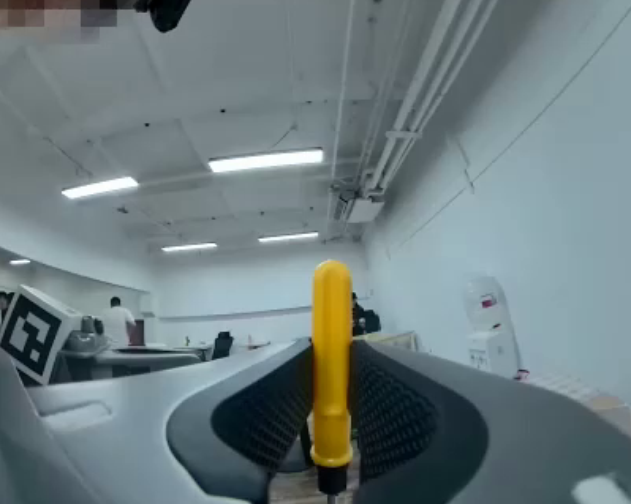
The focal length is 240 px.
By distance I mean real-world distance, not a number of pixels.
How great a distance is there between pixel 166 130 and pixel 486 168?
354.3 centimetres

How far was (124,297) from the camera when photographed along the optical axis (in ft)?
15.661

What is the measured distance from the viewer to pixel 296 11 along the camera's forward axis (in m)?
1.488

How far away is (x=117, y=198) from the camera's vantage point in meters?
3.554

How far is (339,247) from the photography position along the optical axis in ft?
18.483

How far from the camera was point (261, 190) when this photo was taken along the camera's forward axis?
12.765ft

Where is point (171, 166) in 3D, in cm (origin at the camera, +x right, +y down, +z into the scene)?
(-218.4, -122.9, 319.9)

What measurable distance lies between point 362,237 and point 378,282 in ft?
4.012

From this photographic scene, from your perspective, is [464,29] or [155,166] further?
[155,166]

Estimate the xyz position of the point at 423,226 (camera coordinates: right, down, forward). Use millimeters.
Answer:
(1338, -301, 2786)

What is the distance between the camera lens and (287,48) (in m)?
1.816

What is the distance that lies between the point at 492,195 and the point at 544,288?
0.810 m

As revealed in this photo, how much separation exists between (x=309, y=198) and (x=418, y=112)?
2711 millimetres

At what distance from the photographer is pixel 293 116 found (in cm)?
260.1

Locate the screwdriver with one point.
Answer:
(331, 357)

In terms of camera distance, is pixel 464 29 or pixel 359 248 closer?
pixel 464 29

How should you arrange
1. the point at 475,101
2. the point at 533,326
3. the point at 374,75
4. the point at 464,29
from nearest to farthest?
the point at 464,29 < the point at 533,326 < the point at 475,101 < the point at 374,75

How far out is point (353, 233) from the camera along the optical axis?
18.271 ft
